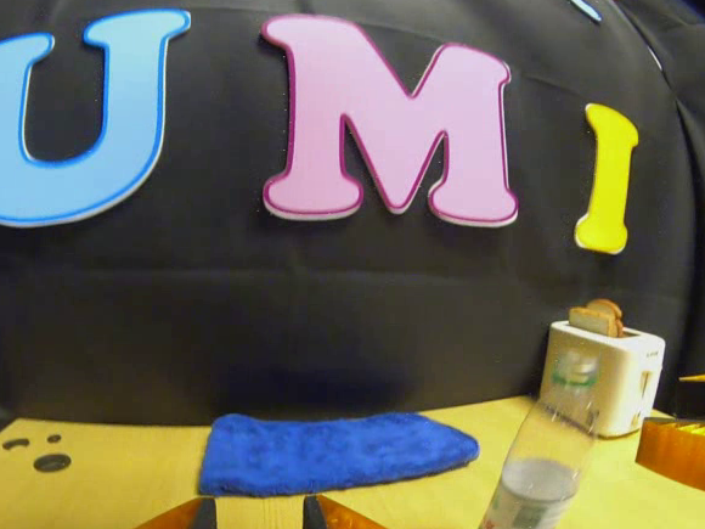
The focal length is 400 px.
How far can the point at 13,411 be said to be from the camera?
39.0 cm

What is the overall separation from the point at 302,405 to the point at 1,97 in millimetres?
622

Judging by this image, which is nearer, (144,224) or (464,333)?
(144,224)

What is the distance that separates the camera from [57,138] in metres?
0.325

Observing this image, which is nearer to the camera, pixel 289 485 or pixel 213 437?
pixel 289 485

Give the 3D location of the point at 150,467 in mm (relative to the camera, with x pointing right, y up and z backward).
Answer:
(-246, -293, -375)

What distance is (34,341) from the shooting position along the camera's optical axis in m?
0.370

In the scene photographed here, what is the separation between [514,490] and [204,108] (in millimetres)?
482

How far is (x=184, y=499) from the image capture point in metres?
0.320

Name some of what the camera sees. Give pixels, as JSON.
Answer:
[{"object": "water bottle", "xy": [531, 472]}]

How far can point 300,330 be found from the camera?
1.529 feet

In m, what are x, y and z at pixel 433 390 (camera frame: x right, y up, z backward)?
(0.132, -0.211, -0.554)

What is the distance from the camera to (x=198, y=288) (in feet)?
1.371

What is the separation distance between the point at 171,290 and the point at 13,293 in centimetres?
21.8

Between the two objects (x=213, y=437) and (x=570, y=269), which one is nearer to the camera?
(x=213, y=437)

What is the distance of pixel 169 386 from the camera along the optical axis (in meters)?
0.445

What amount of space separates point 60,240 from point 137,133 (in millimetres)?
170

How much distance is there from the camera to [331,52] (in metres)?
0.412
